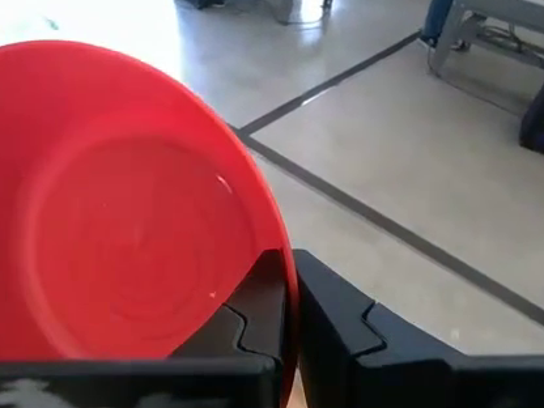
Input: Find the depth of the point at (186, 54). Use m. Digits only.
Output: 2.7
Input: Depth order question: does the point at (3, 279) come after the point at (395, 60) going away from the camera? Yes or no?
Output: no
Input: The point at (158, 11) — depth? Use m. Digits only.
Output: 3.2
